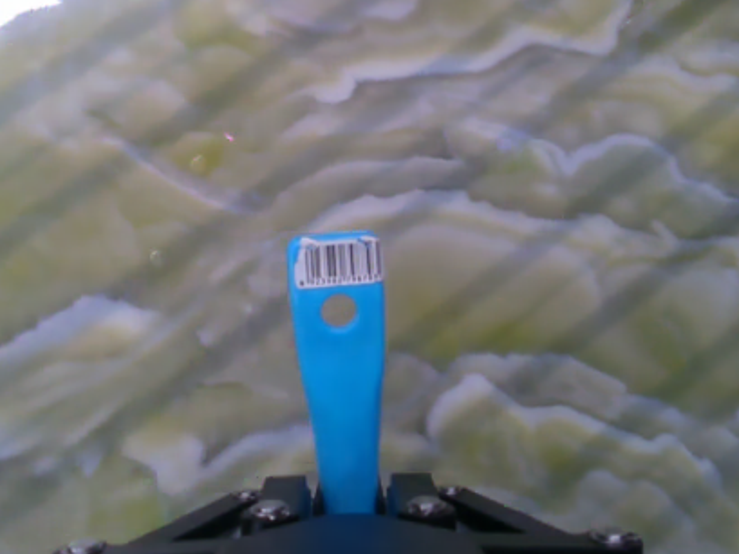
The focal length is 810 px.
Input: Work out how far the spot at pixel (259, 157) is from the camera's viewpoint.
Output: ~31.2 cm
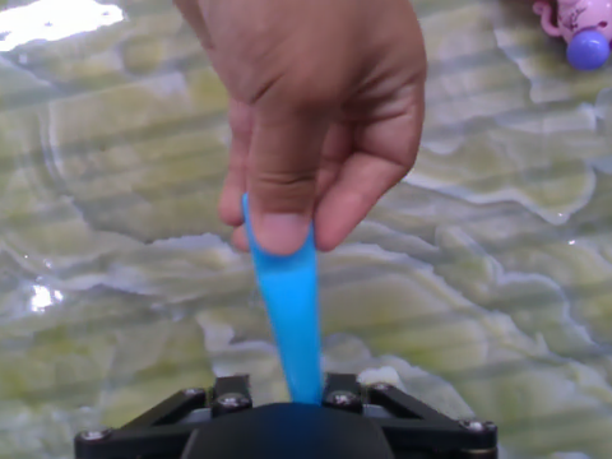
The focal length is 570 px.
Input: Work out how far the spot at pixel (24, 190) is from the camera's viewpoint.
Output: ~38.9 cm
